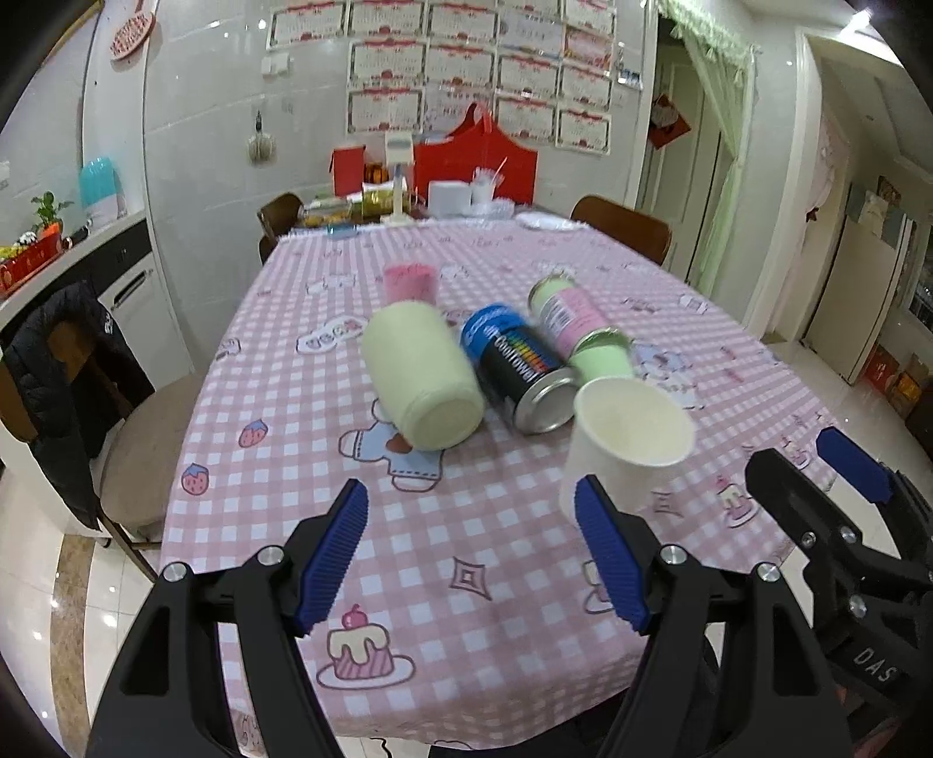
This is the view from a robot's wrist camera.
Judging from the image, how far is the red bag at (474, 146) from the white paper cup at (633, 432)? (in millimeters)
1113 millimeters
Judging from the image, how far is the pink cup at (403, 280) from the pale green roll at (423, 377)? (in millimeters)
172 millimeters
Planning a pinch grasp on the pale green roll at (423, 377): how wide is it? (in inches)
2.7 inches
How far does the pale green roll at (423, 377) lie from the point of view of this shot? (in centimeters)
23.3 centimeters
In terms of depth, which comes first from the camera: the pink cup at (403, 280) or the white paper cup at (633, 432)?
The white paper cup
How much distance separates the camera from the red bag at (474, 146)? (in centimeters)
96.6 centimeters
